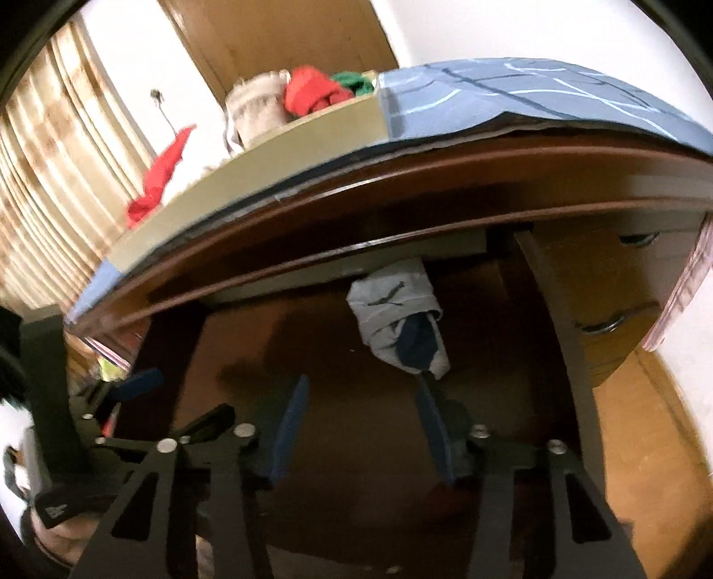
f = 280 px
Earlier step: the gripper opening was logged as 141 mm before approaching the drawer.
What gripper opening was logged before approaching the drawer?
141 mm
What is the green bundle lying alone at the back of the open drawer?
It's grey, not green; it looks like folded cloth.
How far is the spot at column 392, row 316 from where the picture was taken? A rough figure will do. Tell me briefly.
Roughly 22 cm.
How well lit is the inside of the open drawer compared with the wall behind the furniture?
The inside of the drawer is much darker than the bright wall.
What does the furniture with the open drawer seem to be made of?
It seems to be made of dark brown, polished wood.
